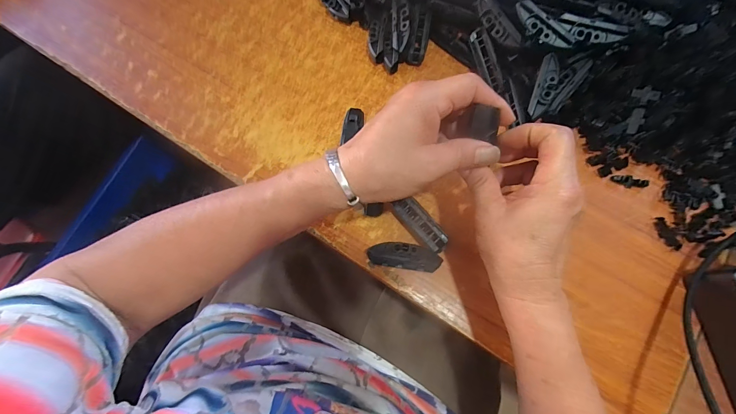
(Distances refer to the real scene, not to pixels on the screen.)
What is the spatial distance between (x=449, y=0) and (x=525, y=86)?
0.439 feet

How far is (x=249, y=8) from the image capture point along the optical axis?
42.6 centimetres

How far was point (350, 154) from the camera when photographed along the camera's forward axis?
0.229 m

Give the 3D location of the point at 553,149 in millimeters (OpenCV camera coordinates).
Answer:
(128, -40, 226)

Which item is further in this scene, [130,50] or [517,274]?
[130,50]

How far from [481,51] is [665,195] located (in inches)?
9.64

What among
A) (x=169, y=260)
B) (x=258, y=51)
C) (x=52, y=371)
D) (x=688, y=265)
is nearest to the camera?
(x=52, y=371)

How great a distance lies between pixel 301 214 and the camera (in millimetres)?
240

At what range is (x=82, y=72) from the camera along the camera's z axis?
0.400 m

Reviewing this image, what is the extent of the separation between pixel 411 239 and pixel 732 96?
1.131ft

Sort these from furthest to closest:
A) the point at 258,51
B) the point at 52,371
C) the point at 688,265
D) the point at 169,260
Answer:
the point at 258,51
the point at 688,265
the point at 169,260
the point at 52,371

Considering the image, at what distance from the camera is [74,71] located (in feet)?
1.327

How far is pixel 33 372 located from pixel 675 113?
0.545 metres

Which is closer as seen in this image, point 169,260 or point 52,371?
point 52,371

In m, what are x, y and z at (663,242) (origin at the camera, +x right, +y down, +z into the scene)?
(0.297, 0.036, 0.329)

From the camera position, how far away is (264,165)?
1.198 feet

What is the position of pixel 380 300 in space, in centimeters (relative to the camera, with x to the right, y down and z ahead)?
(1.7, 12.5, 43.8)

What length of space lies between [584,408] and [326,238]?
24.6cm

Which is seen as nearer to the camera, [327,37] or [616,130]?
[616,130]

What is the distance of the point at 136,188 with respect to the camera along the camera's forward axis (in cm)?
73.7

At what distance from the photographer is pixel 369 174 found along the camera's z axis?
227mm

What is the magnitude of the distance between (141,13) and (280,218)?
40.2 centimetres

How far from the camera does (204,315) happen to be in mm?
399
